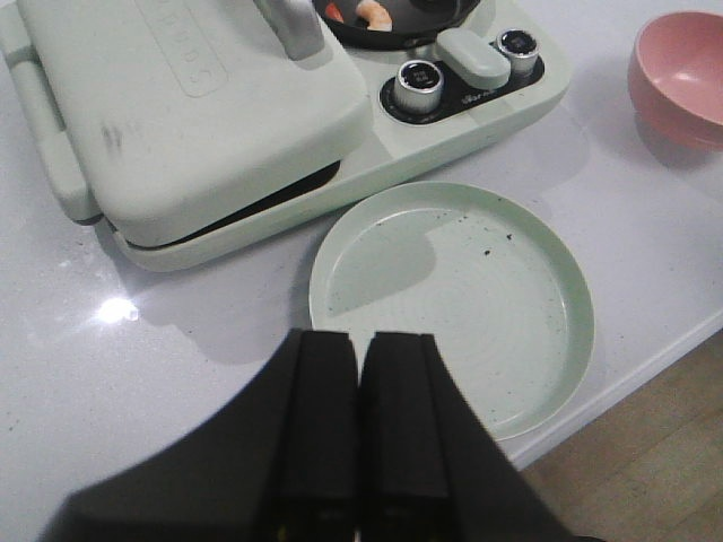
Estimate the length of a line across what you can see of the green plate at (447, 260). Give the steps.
Actual size ≈ 18.5 cm
Edge pixels: (336, 223), (586, 367)
Size in the image = √((586 - 336)² + (367 - 223)²) = 289 px
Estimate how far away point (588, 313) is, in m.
0.363
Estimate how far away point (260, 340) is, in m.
0.361
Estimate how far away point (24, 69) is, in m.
0.362
